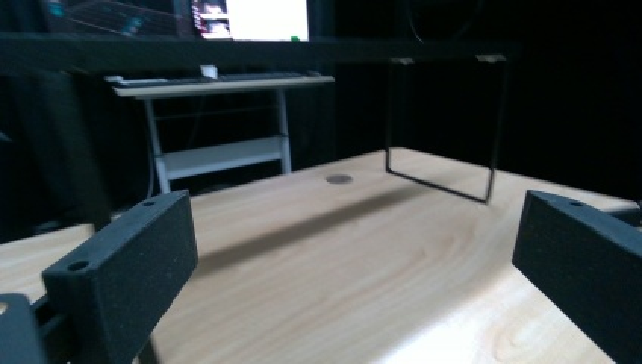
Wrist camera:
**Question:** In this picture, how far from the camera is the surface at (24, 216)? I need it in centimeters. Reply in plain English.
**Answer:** The z-distance from the camera to the surface at (24, 216) is 153.4 centimeters.

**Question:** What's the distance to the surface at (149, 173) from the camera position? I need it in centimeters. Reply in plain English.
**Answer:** In camera coordinates, the surface at (149, 173) has a depth of 190.6 centimeters.

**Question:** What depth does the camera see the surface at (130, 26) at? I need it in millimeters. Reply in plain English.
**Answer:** Along the camera's viewing axis, the surface at (130, 26) is 1515 millimeters out.

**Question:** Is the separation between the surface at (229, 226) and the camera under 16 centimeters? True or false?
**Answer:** false

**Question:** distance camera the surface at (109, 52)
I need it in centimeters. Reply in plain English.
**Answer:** Along the camera's viewing axis, the surface at (109, 52) is 12.8 centimeters out.

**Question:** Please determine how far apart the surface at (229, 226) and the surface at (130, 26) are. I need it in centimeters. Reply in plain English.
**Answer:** The direct distance between the surface at (229, 226) and the surface at (130, 26) works out to 162.0 centimeters.

